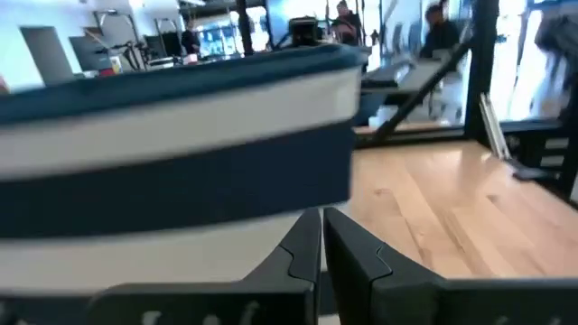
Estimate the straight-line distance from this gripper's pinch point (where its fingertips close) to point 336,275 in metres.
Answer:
0.027

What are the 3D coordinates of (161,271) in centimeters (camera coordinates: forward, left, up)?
(20.6, 9.2, -7.5)

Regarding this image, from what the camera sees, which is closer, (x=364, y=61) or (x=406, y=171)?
(x=364, y=61)

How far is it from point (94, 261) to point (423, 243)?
374mm

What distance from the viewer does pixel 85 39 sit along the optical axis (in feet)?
11.456

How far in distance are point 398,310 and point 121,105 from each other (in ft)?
0.522

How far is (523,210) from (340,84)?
43.3cm

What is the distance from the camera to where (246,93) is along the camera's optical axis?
0.507 feet

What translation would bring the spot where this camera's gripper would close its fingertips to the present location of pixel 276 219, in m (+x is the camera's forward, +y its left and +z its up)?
(0.084, 0.020, -0.017)

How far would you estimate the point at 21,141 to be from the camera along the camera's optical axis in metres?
0.158

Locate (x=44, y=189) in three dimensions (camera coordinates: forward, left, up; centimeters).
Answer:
(17.2, 14.7, -1.4)

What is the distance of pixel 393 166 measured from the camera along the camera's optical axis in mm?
620

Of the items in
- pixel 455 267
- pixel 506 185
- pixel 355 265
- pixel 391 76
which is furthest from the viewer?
pixel 391 76

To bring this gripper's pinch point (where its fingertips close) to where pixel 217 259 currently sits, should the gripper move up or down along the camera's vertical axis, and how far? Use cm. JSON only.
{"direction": "down", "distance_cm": 4.7}

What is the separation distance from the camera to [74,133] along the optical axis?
157mm

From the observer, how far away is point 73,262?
0.672 ft

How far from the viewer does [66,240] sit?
194 millimetres

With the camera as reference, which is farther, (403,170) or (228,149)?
(403,170)

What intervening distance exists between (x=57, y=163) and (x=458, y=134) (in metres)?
0.757

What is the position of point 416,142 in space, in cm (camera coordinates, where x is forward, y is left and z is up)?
(71.8, -30.9, 5.7)

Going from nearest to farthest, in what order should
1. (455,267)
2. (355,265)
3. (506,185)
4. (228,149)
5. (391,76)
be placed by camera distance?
(355,265) → (228,149) → (455,267) → (506,185) → (391,76)

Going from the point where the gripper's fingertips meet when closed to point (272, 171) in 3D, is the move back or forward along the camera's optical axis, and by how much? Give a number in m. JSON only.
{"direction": "forward", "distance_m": 0.068}

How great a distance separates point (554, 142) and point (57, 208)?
2.919ft

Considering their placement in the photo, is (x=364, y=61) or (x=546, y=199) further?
(x=546, y=199)

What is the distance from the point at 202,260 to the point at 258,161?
3.40 inches

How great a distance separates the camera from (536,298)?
0.035m

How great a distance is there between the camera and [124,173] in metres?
0.169
